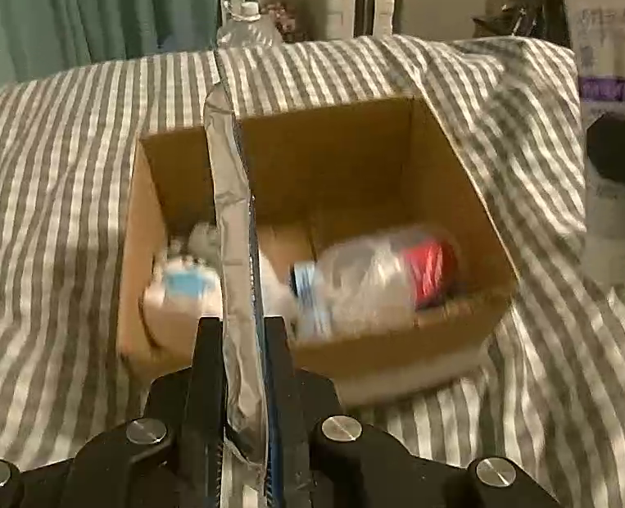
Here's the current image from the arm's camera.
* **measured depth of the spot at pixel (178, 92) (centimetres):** 55.3
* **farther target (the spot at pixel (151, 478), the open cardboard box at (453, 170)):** open cardboard box at (453, 170)
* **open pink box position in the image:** not in the image
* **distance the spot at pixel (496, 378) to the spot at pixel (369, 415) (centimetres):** 9.1
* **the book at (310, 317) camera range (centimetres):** not in view
